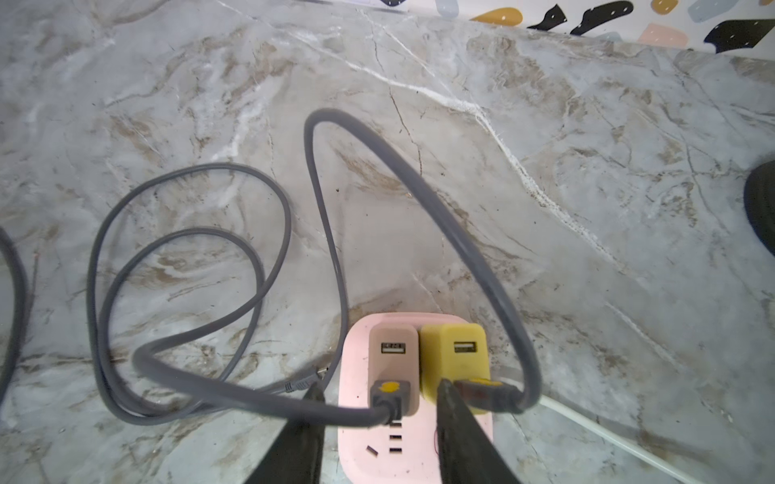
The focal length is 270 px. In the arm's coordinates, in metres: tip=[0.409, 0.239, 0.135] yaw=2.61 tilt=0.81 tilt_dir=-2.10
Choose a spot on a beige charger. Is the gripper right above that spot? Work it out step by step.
Beige charger: pixel (394, 350)
Spot straight below the gripper: (383, 387)
Gap right in the picture ≈ 0.005 m
Gap up in the picture ≈ 0.013 m
Picture right, in the arm's axes = (cos(yaw), sin(yaw)) = (cos(2.61), sin(2.61)) = (-0.862, 0.507)
Picture up, in the arm's axes = (-sin(yaw), cos(yaw)) = (-0.507, -0.862)
Move = gap right · picture right + gap up · picture up = 0.005 · (-0.862, 0.507) + 0.013 · (-0.507, -0.862) = (-0.011, -0.009) m
Goal = tip + move = (0.409, 0.239) + (-0.011, -0.009) = (0.398, 0.230) m
Length of the move = √((-0.011)² + (-0.009)²) = 0.014 m
Lined up (within 0.02 m)? 0.014 < 0.02, so yes
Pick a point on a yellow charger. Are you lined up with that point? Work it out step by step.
Yellow charger: pixel (454, 356)
Spot straight below the gripper: (383, 387)
Gap right in the picture ≈ 0.035 m
Gap up in the picture ≈ 0.011 m
Picture right, in the arm's axes = (cos(yaw), sin(yaw)) = (cos(2.61), sin(2.61)) = (-0.862, 0.507)
Picture up, in the arm's axes = (-sin(yaw), cos(yaw)) = (-0.507, -0.862)
Move = gap right · picture right + gap up · picture up = 0.035 · (-0.862, 0.507) + 0.011 · (-0.507, -0.862) = (-0.036, 0.008) m
Goal = tip + move = (0.409, 0.239) + (-0.036, 0.008) = (0.373, 0.247) m
Length of the move = √((-0.036)² + 0.008²) = 0.037 m
Lined up (within 0.02 m)? 0.037 ≥ 0.02, so no
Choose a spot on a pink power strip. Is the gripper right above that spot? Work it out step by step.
Pink power strip: pixel (378, 457)
Spot straight below the gripper: (383, 387)
Gap right in the picture ≈ -0.004 m
Gap up in the picture ≈ -0.044 m
Picture right, in the arm's axes = (cos(yaw), sin(yaw)) = (cos(2.61), sin(2.61)) = (-0.862, 0.507)
Picture up, in the arm's axes = (-sin(yaw), cos(yaw)) = (-0.507, -0.862)
Move = gap right · picture right + gap up · picture up = -0.004 · (-0.862, 0.507) + (-0.044) · (-0.507, -0.862) = (0.026, 0.036) m
Goal = tip + move = (0.409, 0.239) + (0.026, 0.036) = (0.435, 0.275) m
Length of the move = √(0.026² + 0.036²) = 0.044 m
Lined up (within 0.02 m)? 0.044 ≥ 0.02, so no
